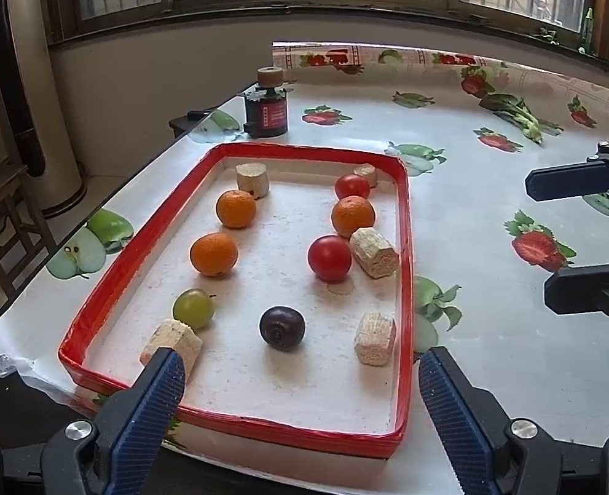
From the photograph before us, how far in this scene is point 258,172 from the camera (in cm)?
35.6

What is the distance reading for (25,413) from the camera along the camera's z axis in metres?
0.165

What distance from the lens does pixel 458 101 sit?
654mm

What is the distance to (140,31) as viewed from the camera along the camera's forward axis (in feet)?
4.744

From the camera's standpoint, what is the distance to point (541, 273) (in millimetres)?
287

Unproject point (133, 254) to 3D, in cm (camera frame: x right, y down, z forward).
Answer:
(-13.2, 0.5, 27.2)

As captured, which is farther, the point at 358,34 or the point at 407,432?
the point at 358,34

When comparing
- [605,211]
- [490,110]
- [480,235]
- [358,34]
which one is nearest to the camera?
[480,235]

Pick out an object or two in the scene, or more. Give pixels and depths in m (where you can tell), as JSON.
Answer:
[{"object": "cork lid", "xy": [270, 77], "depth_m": 0.455}, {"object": "red-rimmed white tray", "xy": [402, 248]}, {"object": "fruit-print cloth", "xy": [534, 241], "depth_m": 0.321}, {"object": "green grape", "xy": [193, 308], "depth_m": 0.232}, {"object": "dark plum", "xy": [282, 328], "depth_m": 0.221}]

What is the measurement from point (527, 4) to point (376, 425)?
1819 millimetres

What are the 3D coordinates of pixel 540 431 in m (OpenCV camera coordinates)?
(0.054, 0.041, 0.066)

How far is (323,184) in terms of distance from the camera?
0.392 metres

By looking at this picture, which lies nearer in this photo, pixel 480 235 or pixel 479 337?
pixel 479 337

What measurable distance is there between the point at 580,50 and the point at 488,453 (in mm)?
1703

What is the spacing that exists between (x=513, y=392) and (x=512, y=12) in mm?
1590

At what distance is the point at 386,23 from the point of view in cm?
125.8

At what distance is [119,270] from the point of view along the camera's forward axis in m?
0.255

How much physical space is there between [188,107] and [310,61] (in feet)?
3.969
